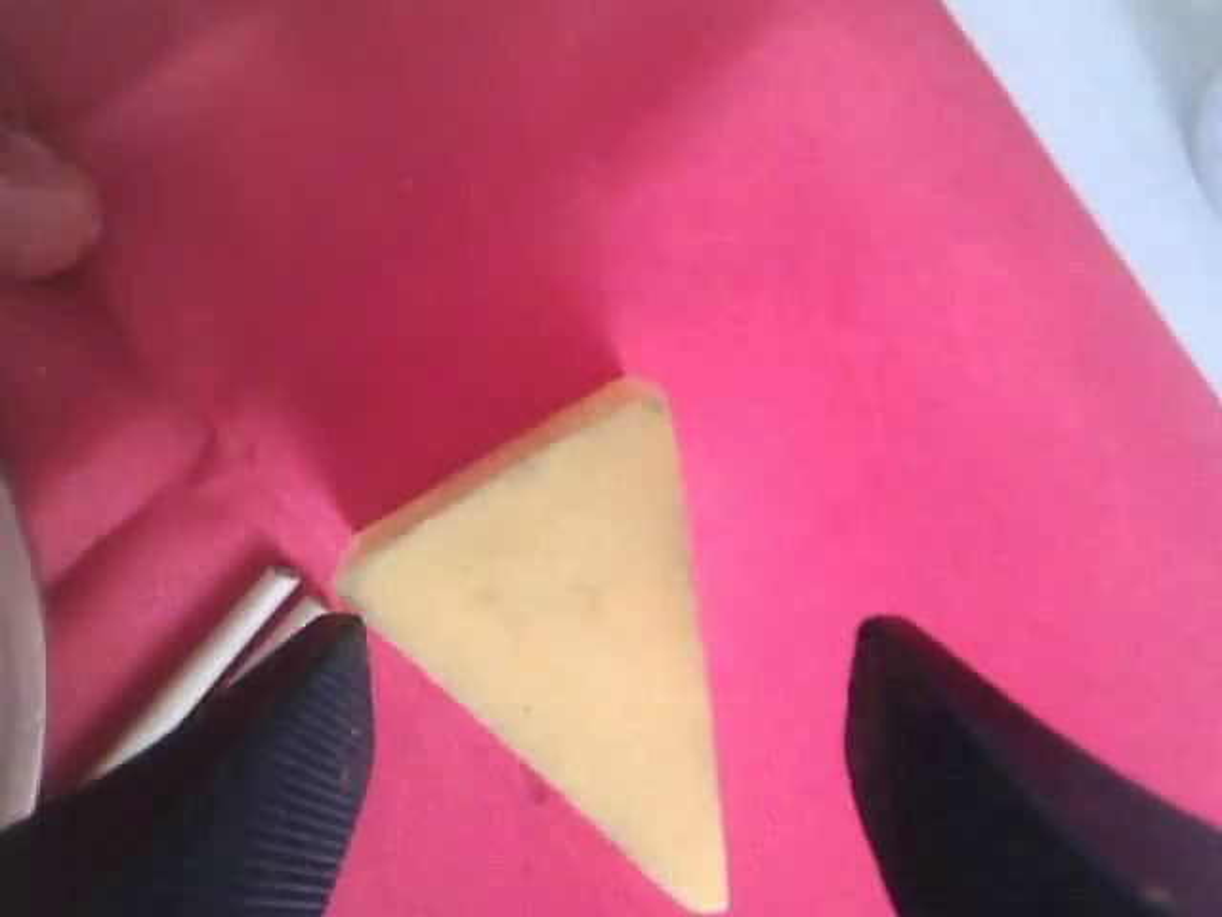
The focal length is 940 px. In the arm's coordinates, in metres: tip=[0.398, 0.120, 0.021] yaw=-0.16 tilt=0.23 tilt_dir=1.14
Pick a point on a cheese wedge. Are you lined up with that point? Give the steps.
Cheese wedge: at (575, 652)
Spot straight below the gripper: (616, 670)
Gap right in the image ≈ -0.005 m
Gap up in the image ≈ 0.002 m
Image right, in the arm's axes = (cos(yaw), sin(yaw)) = (cos(-0.16), sin(-0.16)) = (0.987, -0.159)
Image up, in the arm's axes = (-sin(yaw), cos(yaw)) = (0.159, 0.987)
Move = gap right × image right + gap up × image up = -0.005 × (0.987, -0.159) + 0.002 × (0.159, 0.987) = (-0.005, 0.003) m
Target = tip + move = (0.398, 0.120) + (-0.005, 0.003) = (0.393, 0.123) m
Length of the move = √((-0.005)² + 0.003²) = 0.006 m
Lined up (within 0.02 m)? 0.006 < 0.02, so yes
